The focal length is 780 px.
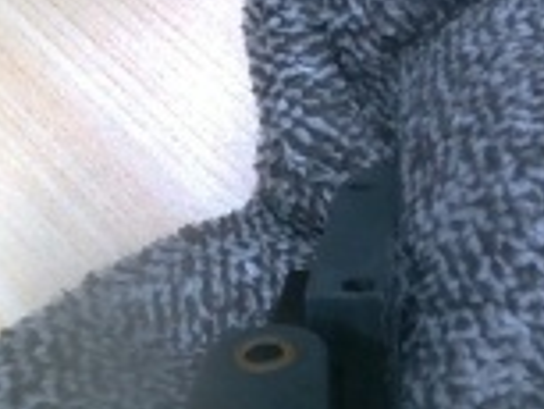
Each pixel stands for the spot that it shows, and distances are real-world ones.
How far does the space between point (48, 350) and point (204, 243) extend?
0.022 meters

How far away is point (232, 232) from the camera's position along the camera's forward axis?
0.102 m

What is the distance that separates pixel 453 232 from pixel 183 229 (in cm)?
4.1

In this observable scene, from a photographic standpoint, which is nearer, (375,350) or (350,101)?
(375,350)

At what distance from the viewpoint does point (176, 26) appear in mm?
144

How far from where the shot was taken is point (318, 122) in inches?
4.24

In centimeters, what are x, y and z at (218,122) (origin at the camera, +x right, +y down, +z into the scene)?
(-0.8, -1.3, 13.0)

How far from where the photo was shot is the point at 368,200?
91 mm

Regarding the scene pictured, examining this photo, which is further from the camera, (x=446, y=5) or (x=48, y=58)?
(x=48, y=58)

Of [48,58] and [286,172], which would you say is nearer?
[286,172]

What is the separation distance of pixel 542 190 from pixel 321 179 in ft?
0.104

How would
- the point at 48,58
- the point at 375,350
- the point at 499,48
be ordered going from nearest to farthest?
1. the point at 375,350
2. the point at 499,48
3. the point at 48,58

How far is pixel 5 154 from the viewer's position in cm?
13.9

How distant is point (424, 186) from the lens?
0.089 meters

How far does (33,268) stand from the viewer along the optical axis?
130 mm

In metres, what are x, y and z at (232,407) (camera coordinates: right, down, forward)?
(-0.003, 0.016, 0.065)

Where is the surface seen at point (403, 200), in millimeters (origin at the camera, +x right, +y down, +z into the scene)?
(16, 0, 91)

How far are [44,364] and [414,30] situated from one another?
0.062m

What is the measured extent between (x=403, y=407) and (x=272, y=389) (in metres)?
0.017

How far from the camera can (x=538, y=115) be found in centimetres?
8.5

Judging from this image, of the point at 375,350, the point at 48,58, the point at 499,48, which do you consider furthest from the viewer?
the point at 48,58

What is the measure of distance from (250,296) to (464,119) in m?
0.034

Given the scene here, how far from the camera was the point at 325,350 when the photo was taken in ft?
0.232
